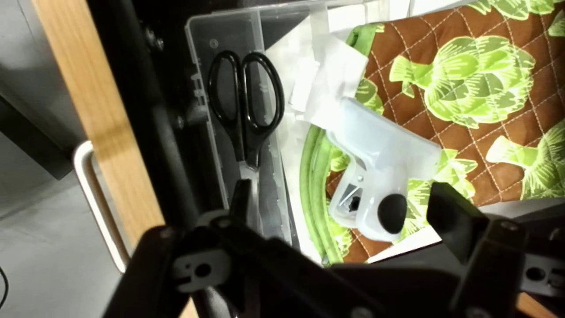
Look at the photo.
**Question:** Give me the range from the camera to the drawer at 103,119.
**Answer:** Around 14.4 centimetres

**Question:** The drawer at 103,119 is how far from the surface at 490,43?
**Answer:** Around 22.4 centimetres

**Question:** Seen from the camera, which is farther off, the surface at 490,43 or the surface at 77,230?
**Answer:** The surface at 77,230

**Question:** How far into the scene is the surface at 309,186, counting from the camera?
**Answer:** Around 21.3 centimetres

